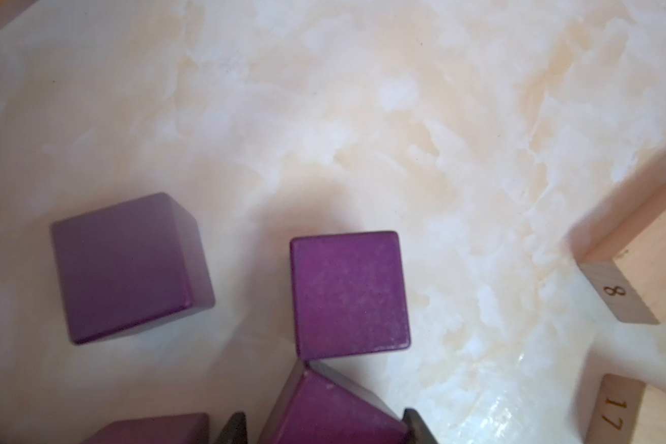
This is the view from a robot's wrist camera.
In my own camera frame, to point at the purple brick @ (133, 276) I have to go up.
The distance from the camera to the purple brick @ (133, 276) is 0.084 m.
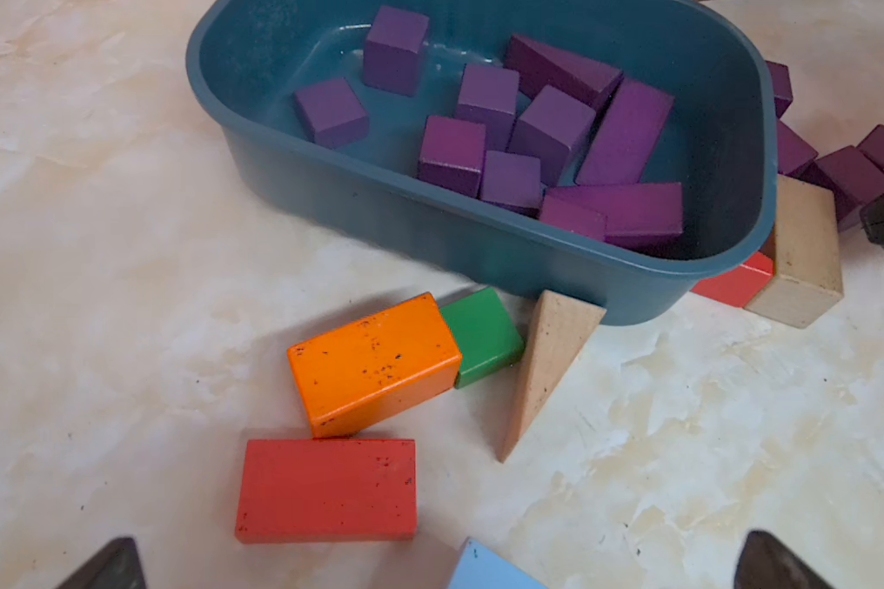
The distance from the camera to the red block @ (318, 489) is 0.199 m.
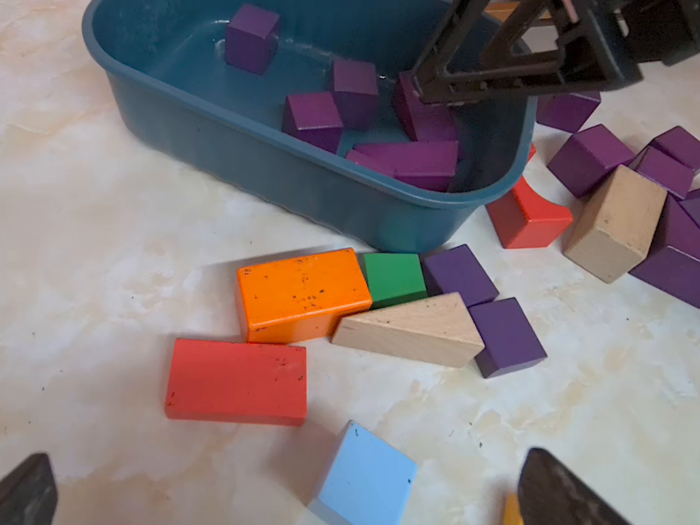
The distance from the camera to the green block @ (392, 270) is 0.237 m.
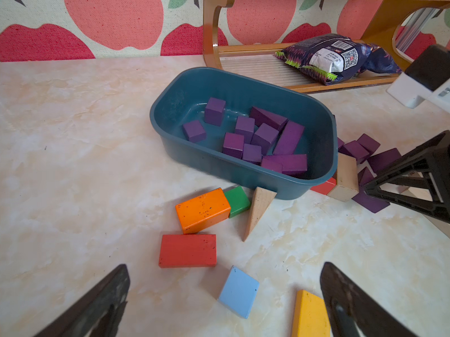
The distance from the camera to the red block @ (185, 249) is 0.202 m.
